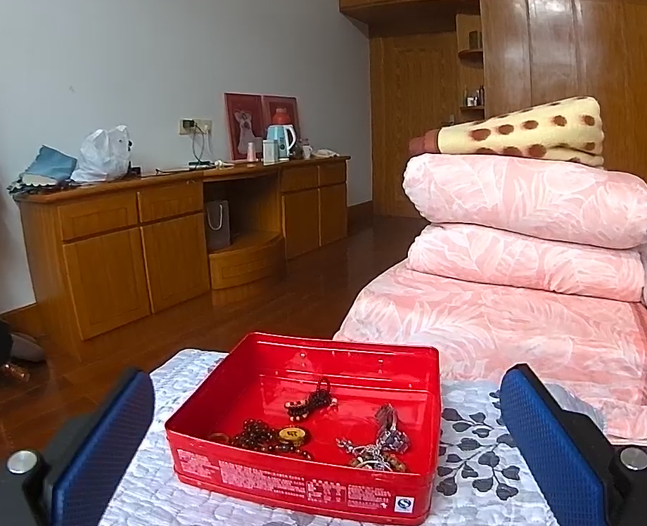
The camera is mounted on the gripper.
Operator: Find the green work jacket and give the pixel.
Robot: not visible
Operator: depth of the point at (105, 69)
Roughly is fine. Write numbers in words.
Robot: one hundred eighty-nine centimetres
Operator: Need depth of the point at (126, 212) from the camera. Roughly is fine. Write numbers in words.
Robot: one hundred sixty-eight centimetres
